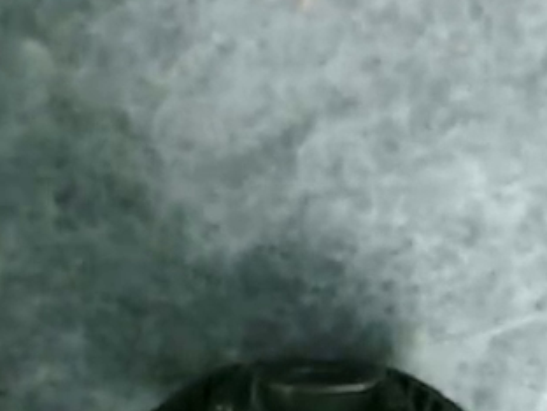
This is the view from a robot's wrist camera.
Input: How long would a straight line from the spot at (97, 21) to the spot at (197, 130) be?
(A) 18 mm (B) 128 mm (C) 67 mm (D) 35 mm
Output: A
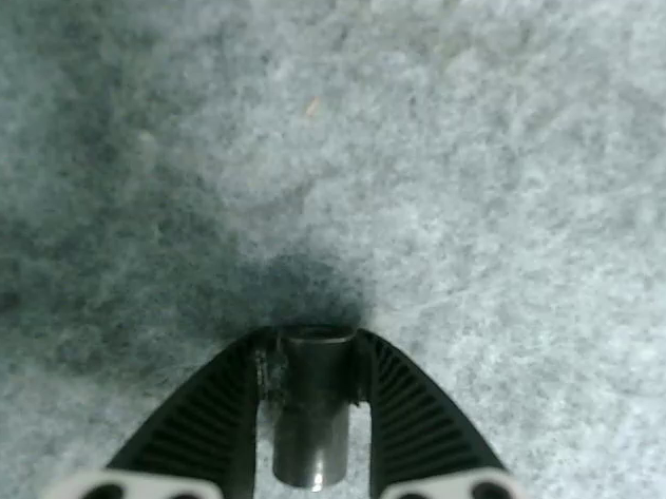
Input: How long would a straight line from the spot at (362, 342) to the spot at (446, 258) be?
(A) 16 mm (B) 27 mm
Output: B
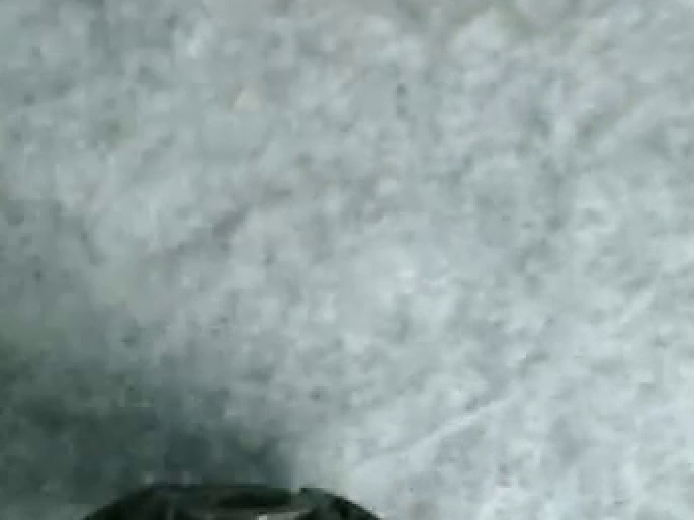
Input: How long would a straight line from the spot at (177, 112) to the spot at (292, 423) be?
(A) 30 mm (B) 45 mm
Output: B
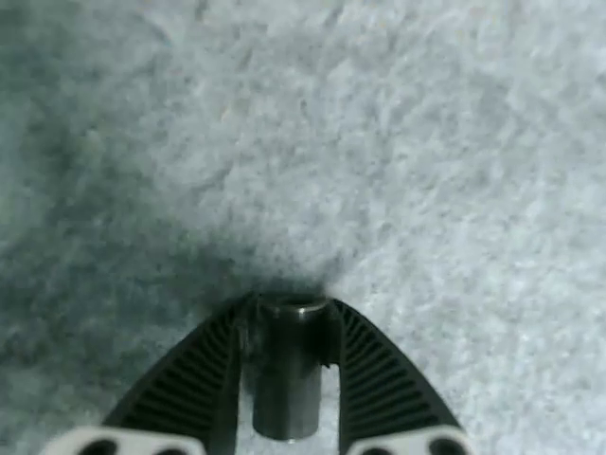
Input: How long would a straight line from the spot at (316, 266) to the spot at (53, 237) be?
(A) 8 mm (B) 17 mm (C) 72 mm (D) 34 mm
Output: C
